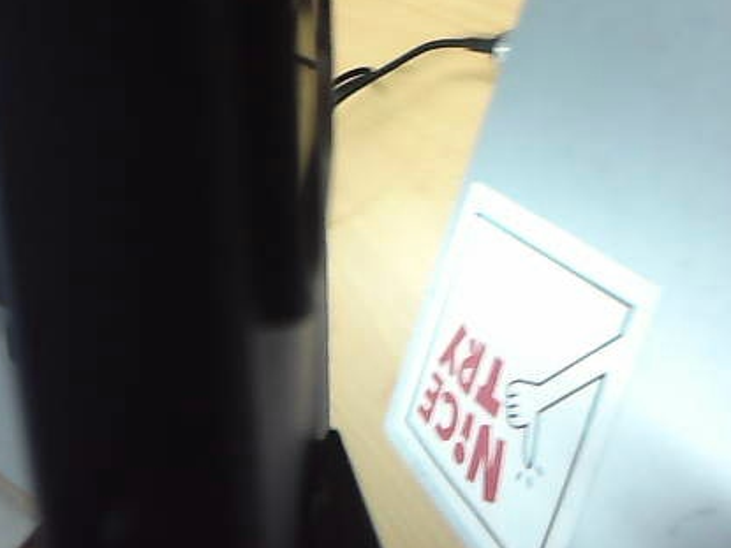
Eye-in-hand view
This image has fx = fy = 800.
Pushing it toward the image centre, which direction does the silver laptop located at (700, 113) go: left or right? left
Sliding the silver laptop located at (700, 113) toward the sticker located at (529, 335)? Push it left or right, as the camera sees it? left
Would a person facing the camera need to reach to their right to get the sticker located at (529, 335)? no
